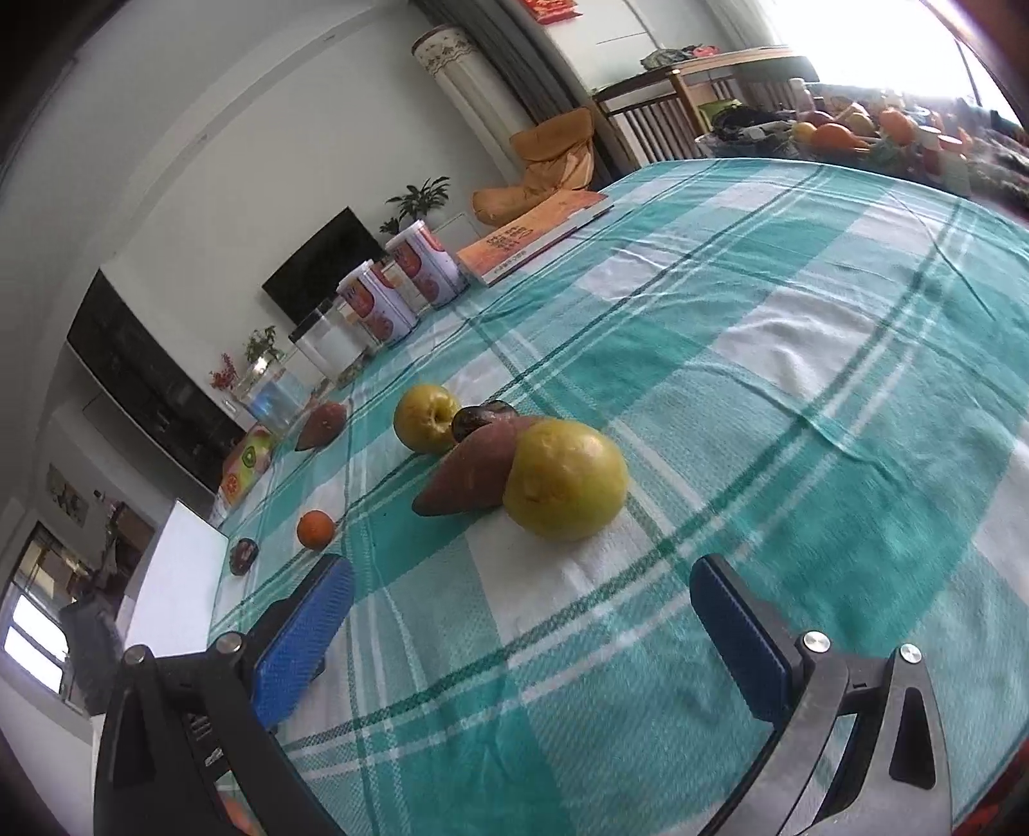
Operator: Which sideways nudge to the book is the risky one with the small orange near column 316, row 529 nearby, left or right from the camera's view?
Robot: Left
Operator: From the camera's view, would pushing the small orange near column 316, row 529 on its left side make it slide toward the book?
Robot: Yes
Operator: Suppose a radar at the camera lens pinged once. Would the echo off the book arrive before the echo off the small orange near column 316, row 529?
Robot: No
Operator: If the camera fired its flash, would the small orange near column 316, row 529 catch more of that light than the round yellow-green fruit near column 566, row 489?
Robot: No
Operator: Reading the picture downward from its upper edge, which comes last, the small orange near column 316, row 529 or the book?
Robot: The small orange
